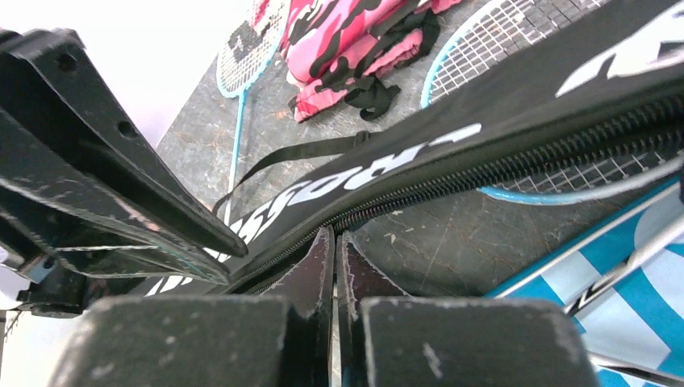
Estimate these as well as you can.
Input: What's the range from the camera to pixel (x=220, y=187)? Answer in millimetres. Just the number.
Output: 504
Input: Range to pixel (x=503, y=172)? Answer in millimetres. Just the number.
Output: 113
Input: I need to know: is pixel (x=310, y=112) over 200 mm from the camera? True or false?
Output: true
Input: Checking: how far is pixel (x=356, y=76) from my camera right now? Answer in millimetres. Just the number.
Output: 374
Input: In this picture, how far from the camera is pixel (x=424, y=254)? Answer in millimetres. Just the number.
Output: 294
